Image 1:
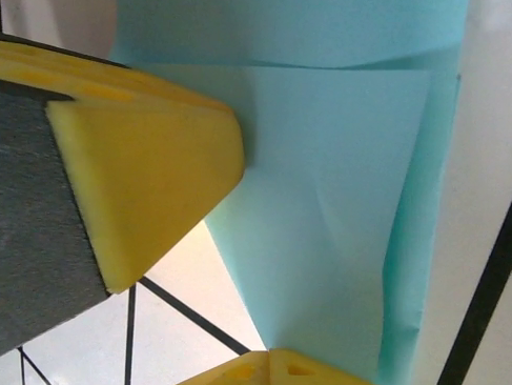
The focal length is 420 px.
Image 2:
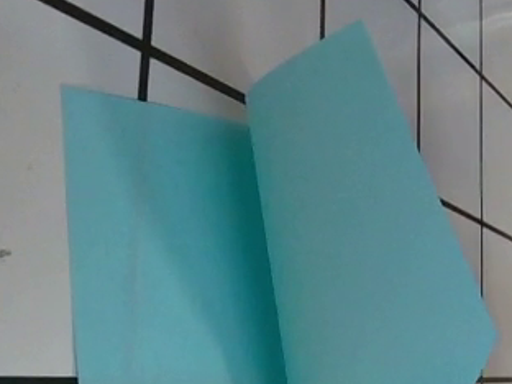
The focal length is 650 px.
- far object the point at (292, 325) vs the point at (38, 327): the point at (292, 325)
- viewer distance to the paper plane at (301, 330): 21.0 centimetres
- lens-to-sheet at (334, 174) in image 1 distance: 8.4 centimetres
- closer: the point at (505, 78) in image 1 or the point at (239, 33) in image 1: the point at (505, 78) in image 1
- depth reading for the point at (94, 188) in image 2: 17.7 centimetres
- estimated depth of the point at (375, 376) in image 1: 8.4 centimetres
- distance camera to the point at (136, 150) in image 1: 7.1 centimetres
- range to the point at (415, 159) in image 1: 7.4 centimetres
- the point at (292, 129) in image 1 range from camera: 8.9 centimetres
